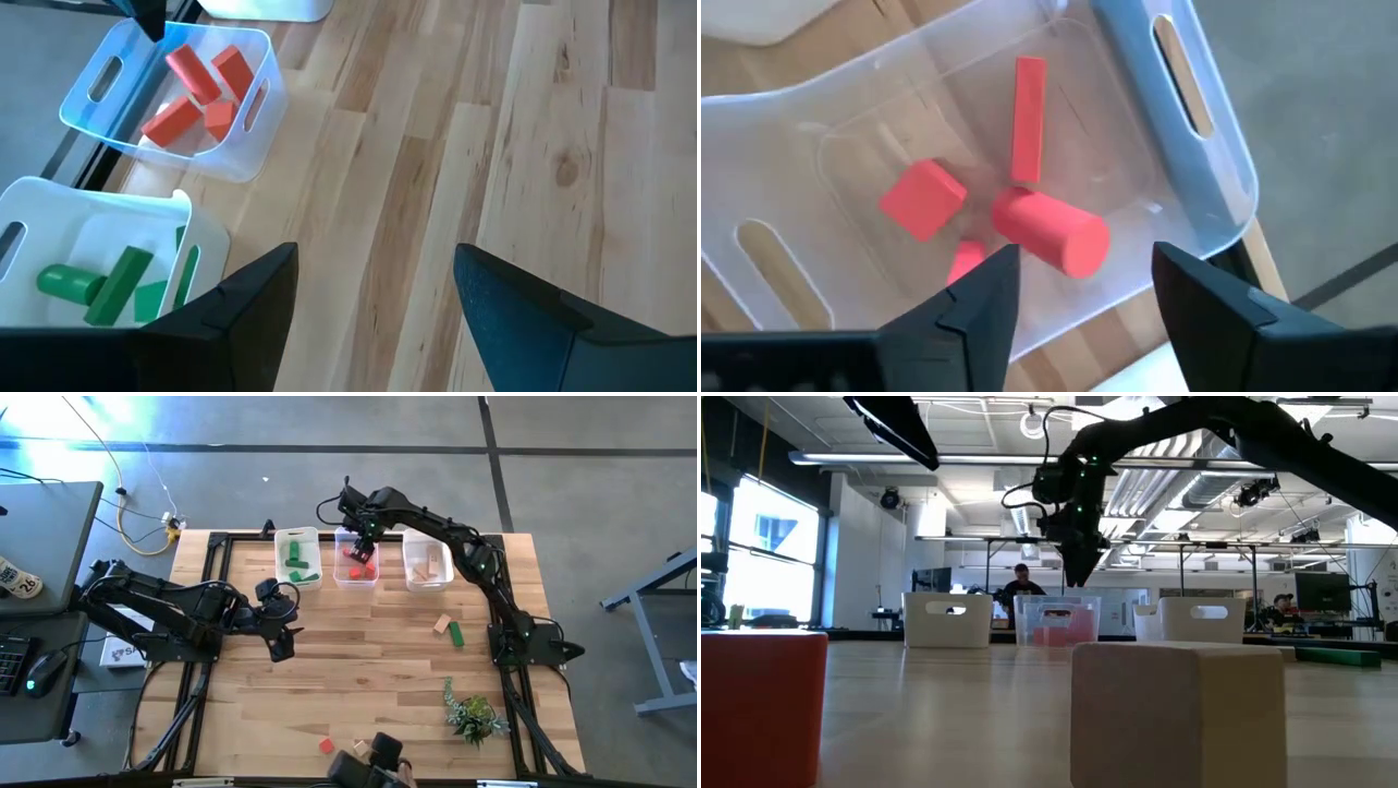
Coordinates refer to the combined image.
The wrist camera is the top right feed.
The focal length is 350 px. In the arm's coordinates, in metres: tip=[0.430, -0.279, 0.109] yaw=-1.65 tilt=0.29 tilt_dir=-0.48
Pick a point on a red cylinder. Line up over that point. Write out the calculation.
Red cylinder: pixel (1050, 231)
Where the gripper would land: (1069, 231)
Offset right in the image ≈ -0.007 m
Offset up in the image ≈ -0.002 m
Image right, in the arm's axes = (cos(yaw), sin(yaw)) = (cos(-1.65), sin(-1.65)) = (-0.079, -0.997)
Image up, in the arm's axes = (-sin(yaw), cos(yaw)) = (0.997, -0.079)
Move = offset right × image right + offset up × image up = -0.007 × (-0.079, -0.997) + (-0.002) × (0.997, -0.079) = (-0.001, 0.007) m
New position = tip + move = (0.430, -0.279) + (-0.001, 0.007) = (0.429, -0.272) m
Length of the move = √((-0.001)² + 0.007²) = 0.007 m
Lined up to begin with (within 0.02 m)? 0.007 < 0.02, so yes
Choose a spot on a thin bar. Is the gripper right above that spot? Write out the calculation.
Thin bar: pixel (1026, 118)
Where the gripper would land: (1069, 231)
Offset right in the image ≈ -0.016 m
Offset up in the image ≈ 0.052 m
Image right, in the arm's axes = (cos(yaw), sin(yaw)) = (cos(-1.65), sin(-1.65)) = (-0.079, -0.997)
Image up, in the arm's axes = (-sin(yaw), cos(yaw)) = (0.997, -0.079)
Move = offset right × image right + offset up × image up = -0.016 × (-0.079, -0.997) + 0.052 × (0.997, -0.079) = (0.053, 0.012) m
New position = tip + move = (0.430, -0.279) + (0.053, 0.012) = (0.483, -0.267) m
Length of the move = √(0.053² + 0.012²) = 0.054 m
Lined up (within 0.02 m)? 0.054 ≥ 0.02, so no
